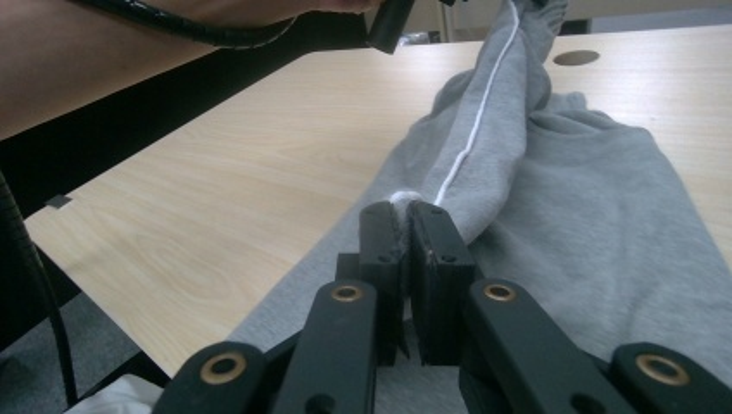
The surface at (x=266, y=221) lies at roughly 0.346 meters from the camera.
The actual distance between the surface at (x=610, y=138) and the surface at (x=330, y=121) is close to 0.306 meters.
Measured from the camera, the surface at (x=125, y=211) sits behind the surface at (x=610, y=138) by 0.139 meters.
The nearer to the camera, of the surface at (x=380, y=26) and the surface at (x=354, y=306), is the surface at (x=354, y=306).
